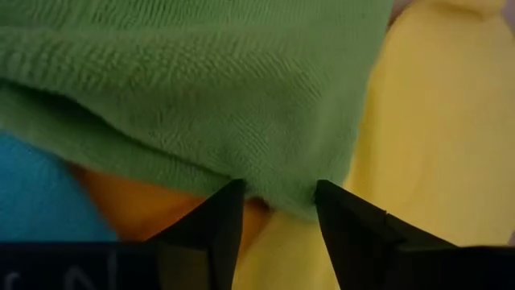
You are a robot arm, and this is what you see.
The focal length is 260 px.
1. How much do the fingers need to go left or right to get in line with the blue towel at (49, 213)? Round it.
3 in to the left
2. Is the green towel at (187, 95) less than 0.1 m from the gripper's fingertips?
yes
